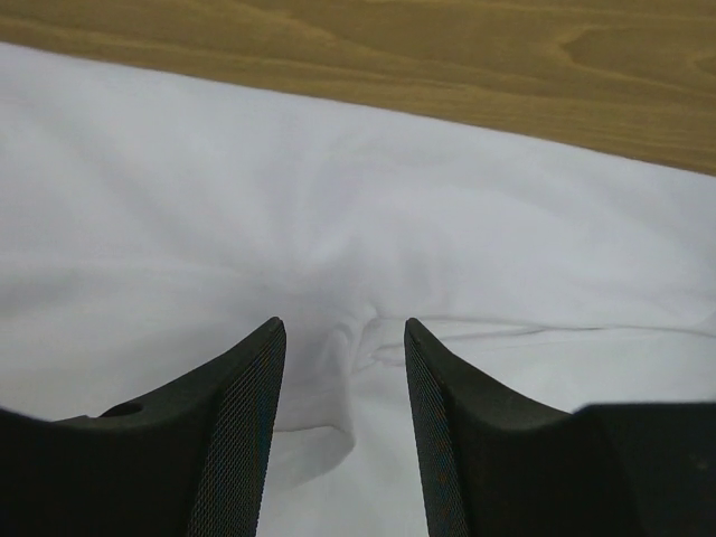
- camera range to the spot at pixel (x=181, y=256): 189mm.
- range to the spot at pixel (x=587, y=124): 259mm.
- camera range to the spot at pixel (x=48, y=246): 172mm.
